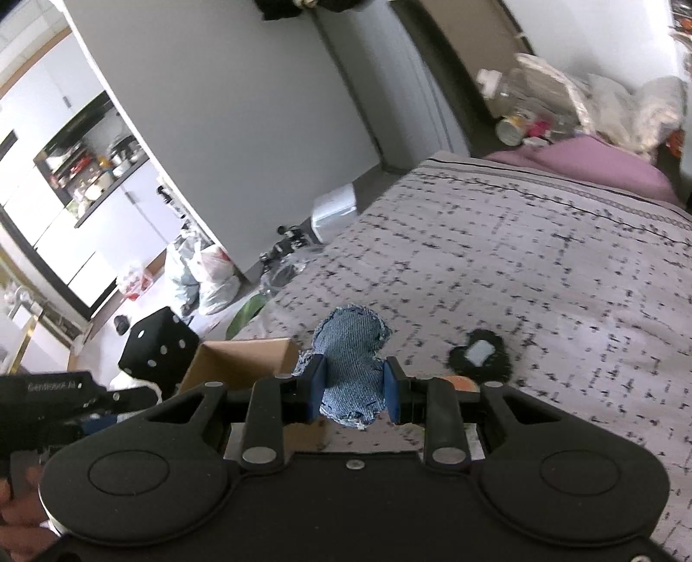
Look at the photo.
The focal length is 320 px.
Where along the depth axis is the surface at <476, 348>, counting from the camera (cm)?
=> about 29.8 cm
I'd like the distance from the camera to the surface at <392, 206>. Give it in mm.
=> about 545 mm
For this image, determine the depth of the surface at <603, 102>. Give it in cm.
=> about 41.9 cm
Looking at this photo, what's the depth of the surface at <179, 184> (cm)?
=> about 113.3 cm
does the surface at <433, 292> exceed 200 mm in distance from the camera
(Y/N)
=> Y
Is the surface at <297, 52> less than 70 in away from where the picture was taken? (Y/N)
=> Y
